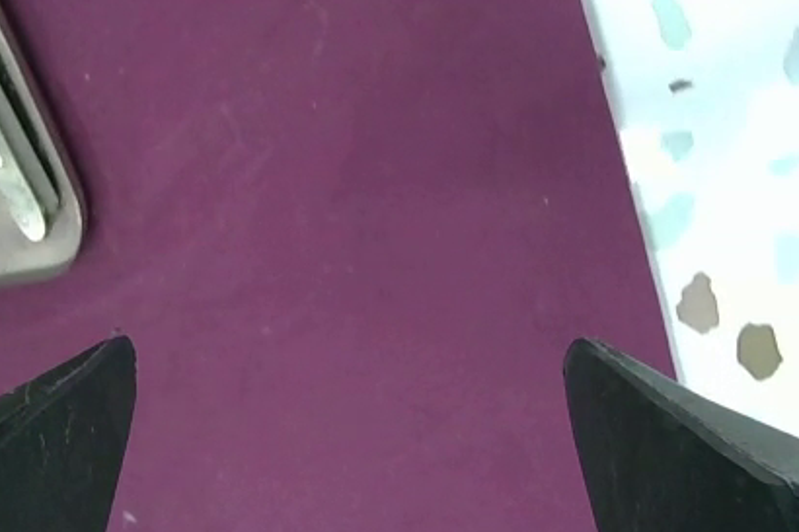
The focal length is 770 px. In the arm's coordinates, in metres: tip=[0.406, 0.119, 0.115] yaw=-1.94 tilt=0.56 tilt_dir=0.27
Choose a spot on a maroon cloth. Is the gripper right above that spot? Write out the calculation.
Maroon cloth: at (291, 0)
Where the gripper would land: (467, 192)
Error right in the picture ≈ -0.055 m
Error up in the picture ≈ 0.055 m
Picture right, in the arm's axes = (cos(yaw), sin(yaw)) = (cos(-1.94), sin(-1.94)) = (-0.361, -0.933)
Picture up, in the arm's axes = (-sin(yaw), cos(yaw)) = (0.933, -0.361)
Move = error right * picture right + error up * picture up = -0.055 * (-0.361, -0.933) + 0.055 * (0.933, -0.361) = (0.071, 0.031) m
Goal = tip + move = (0.406, 0.119) + (0.071, 0.031) = (0.477, 0.150) m
Length of the move = sqrt(0.071^2 + 0.031^2) = 0.077 m
Lined up (within 0.02 m)? 0.077 >= 0.02, so no
